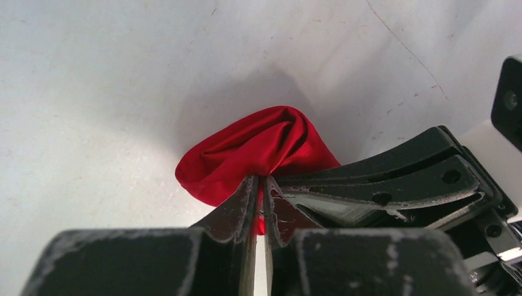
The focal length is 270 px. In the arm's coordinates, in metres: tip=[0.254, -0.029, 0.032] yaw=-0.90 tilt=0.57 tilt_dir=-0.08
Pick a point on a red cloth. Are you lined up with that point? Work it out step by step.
Red cloth: at (269, 145)
Spot straight below the gripper: (243, 160)
Error right in the image ≈ 0.007 m
Error up in the image ≈ 0.020 m
Image right, in the arm's axes = (cos(yaw), sin(yaw)) = (cos(-0.90), sin(-0.90)) = (0.622, -0.783)
Image up, in the arm's axes = (-sin(yaw), cos(yaw)) = (0.783, 0.622)
Move = error right × image right + error up × image up = 0.007 × (0.622, -0.783) + 0.020 × (0.783, 0.622) = (0.020, 0.007) m
Target = tip + move = (0.254, -0.029) + (0.020, 0.007) = (0.274, -0.022) m
Length of the move = √(0.020² + 0.007²) = 0.021 m
Lined up (within 0.02 m)? 0.021 ≥ 0.02, so no
